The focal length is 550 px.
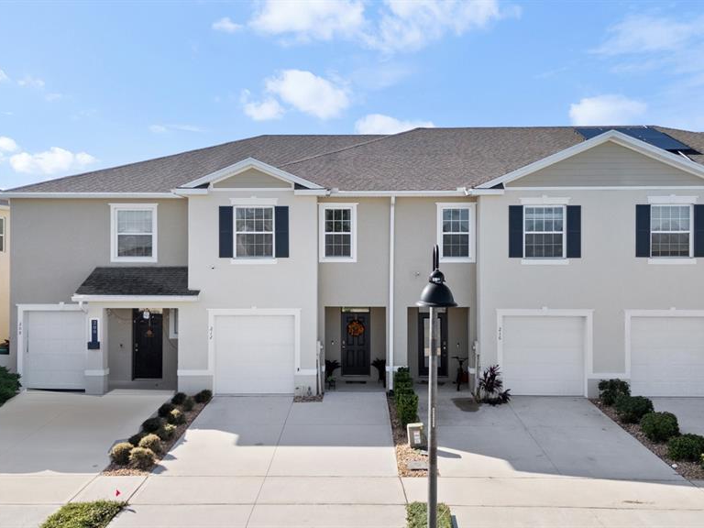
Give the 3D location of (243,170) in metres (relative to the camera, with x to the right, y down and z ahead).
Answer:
(-2.82, -2.43, 14.31)

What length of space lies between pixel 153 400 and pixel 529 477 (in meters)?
9.27

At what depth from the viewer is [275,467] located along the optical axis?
9805mm

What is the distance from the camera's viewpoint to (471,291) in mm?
15102

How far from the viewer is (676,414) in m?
13.2

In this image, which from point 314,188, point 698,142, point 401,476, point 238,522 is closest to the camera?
point 238,522

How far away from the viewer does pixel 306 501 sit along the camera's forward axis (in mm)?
8470

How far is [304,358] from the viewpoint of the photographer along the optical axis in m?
14.5

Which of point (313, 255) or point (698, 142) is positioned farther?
point (698, 142)

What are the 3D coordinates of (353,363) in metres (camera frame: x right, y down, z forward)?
(0.03, 2.94, 16.41)

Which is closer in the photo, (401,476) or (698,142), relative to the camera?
(401,476)

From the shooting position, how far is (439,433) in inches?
466

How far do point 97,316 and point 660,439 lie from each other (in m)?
13.6

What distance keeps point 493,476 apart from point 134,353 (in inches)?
426

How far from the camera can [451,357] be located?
641 inches

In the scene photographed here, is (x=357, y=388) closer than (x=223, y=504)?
No

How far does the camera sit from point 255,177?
47.2 feet

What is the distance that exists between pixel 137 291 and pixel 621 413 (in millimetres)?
12055

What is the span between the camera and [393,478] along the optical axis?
9388mm

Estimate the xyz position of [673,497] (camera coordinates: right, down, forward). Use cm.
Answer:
(503, 366, 883)

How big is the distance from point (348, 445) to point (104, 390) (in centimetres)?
772

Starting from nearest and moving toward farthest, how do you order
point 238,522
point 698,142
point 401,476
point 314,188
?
1. point 238,522
2. point 401,476
3. point 314,188
4. point 698,142

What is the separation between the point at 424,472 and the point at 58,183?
41.7ft
